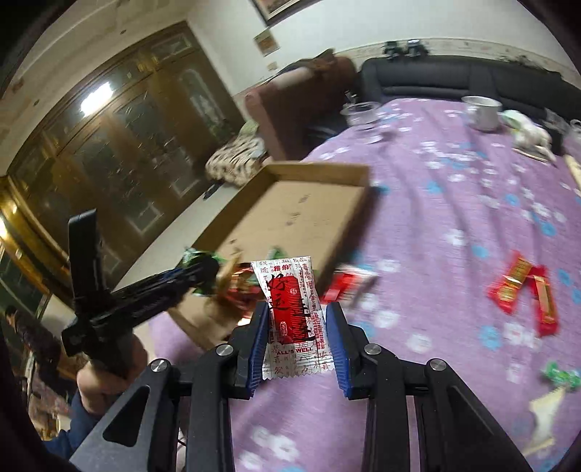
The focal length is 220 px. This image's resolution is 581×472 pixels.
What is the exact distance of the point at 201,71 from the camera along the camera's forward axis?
2198mm

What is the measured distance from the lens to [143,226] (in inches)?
97.79

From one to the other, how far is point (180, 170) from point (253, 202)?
113.56 inches

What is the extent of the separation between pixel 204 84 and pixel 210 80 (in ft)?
0.38

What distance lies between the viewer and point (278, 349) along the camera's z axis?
4.43 inches

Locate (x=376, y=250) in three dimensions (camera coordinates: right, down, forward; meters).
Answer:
(0.089, 0.001, 0.238)

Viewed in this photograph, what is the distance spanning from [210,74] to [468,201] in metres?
3.55

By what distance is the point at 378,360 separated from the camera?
0.07 m

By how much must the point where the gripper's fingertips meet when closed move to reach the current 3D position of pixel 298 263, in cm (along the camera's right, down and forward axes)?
(0.0, -2.8, 0.7)

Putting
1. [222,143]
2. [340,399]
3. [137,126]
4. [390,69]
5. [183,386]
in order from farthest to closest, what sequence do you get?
[222,143] → [137,126] → [390,69] → [340,399] → [183,386]

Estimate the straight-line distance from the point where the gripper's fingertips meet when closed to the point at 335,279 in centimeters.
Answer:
9.1

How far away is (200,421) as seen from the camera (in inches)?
1.68

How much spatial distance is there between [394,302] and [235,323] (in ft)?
0.56

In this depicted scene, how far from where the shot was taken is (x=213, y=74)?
7.663 ft

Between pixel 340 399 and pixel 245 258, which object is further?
pixel 245 258

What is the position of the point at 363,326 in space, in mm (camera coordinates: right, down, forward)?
(61, 70, 189)

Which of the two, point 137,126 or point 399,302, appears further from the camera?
point 137,126

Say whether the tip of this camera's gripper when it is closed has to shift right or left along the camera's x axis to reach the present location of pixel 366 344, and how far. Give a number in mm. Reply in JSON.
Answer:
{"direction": "right", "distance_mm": 26}

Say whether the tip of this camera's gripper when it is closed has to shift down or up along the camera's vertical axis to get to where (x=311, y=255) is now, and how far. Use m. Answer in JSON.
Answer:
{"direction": "up", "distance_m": 0.030}

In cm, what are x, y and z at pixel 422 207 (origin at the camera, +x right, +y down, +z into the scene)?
(15.9, -5.4, 24.7)

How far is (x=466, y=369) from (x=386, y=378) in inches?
5.43

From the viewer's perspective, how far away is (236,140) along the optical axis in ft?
8.24

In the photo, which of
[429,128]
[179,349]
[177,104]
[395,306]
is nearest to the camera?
[395,306]

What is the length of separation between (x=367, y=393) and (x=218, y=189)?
9.702 feet

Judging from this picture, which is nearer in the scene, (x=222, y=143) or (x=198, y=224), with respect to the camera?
(x=198, y=224)

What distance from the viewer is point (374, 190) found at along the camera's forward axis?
0.30 metres

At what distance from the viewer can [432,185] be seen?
0.26m
